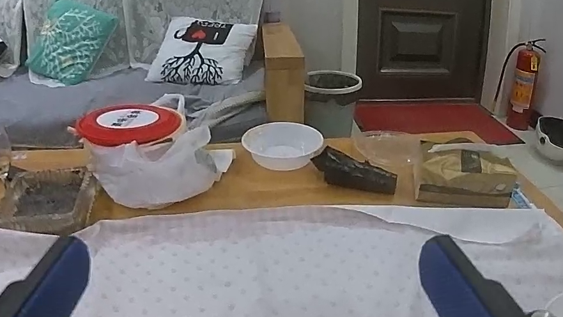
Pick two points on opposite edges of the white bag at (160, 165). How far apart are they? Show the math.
True size ≈ 8.9 cm
Edge pixels: (157, 144), (168, 204)
Size in pixels = √((168 − 157)² + (204 − 144)²) = 61 px
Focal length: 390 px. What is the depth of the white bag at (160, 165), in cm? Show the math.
Depth = focal length × true size / size in pixels = 390 × 8.9 / 61 = 56.9 cm
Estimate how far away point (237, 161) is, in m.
0.70
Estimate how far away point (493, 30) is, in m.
1.99
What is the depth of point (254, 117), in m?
1.21
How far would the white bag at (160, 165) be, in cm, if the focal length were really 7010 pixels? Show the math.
Depth = focal length × true size / size in pixels = 7010 × 8.9 / 61 = 1022.8 cm
